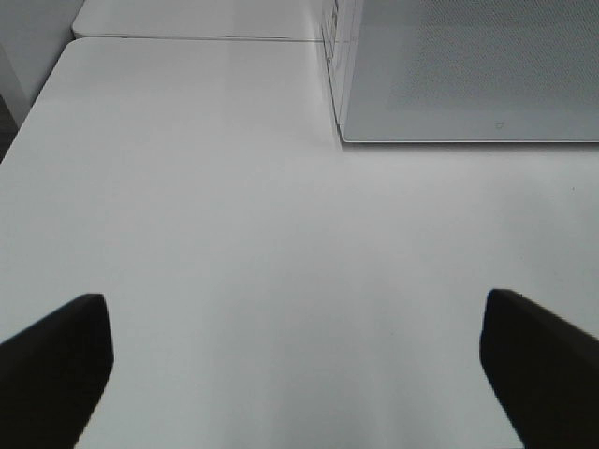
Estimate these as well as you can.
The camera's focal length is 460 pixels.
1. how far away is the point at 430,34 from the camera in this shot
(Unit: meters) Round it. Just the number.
0.43
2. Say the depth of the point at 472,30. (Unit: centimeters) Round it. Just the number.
43
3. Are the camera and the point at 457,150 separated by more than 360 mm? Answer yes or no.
Yes.
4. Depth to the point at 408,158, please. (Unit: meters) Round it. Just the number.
0.51
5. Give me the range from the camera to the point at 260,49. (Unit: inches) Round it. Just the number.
26
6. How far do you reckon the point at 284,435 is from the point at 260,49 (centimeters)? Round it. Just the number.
52
